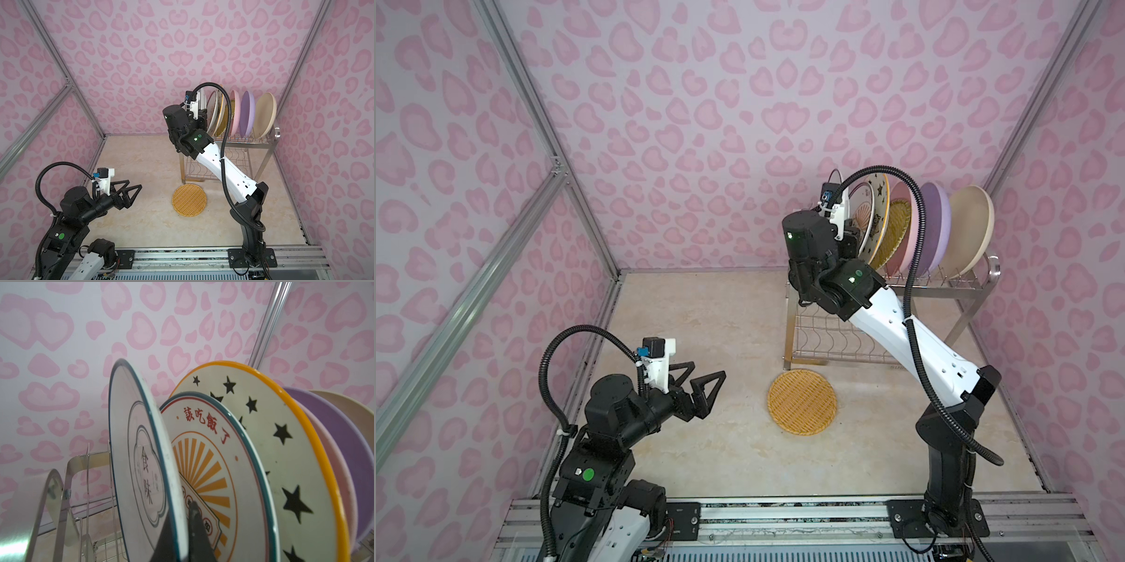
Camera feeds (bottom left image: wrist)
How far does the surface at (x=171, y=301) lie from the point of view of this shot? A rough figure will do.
37 centimeters
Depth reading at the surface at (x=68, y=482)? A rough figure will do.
20 centimeters
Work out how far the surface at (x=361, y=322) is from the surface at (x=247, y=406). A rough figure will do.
48 centimeters
